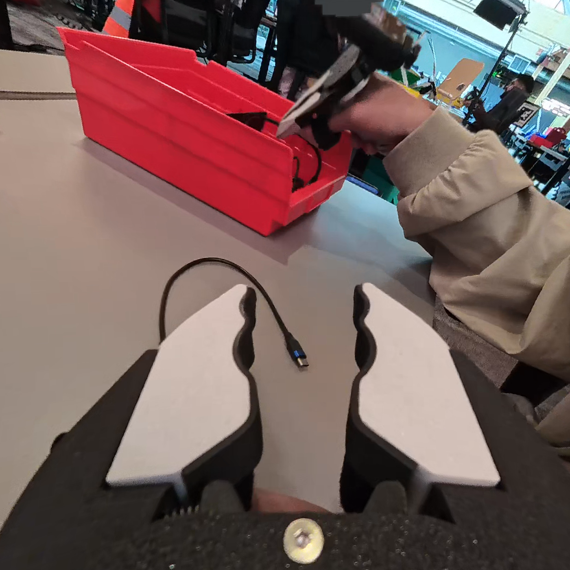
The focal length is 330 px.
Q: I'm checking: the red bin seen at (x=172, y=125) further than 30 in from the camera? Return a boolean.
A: false
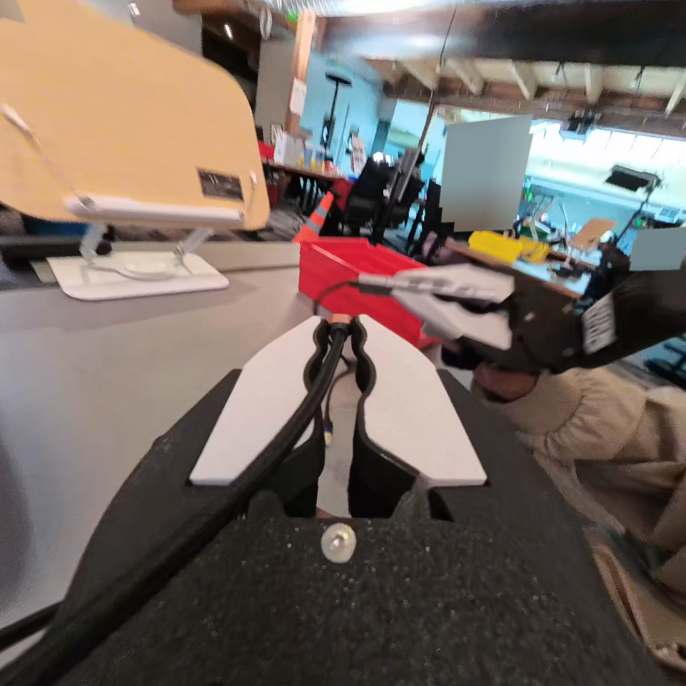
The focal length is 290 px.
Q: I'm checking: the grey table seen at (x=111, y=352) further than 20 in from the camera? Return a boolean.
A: false
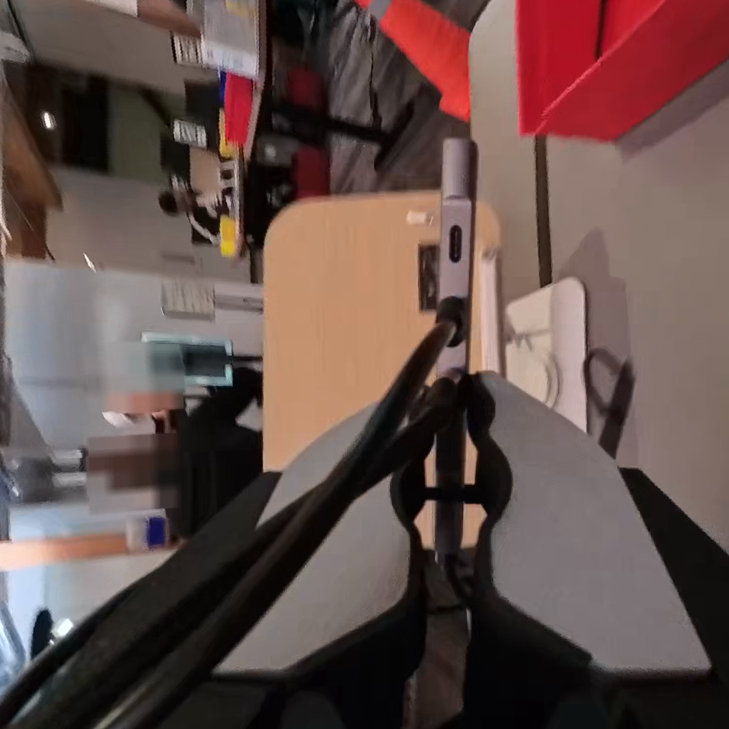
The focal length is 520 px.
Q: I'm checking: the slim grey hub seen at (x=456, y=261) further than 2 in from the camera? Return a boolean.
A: true
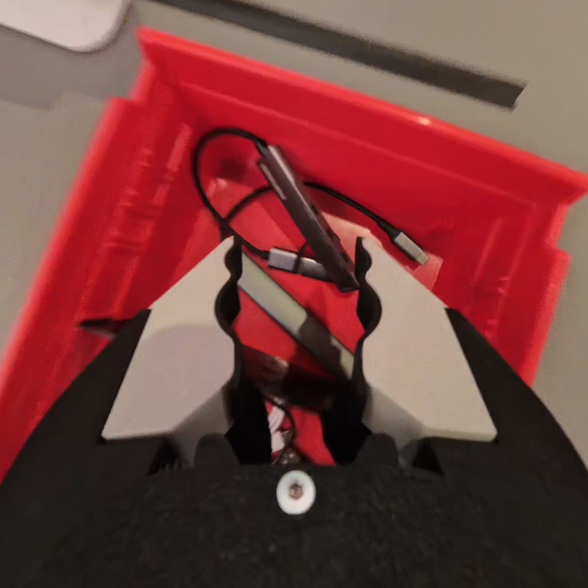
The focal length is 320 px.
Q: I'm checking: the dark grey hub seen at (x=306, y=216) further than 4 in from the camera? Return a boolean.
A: true
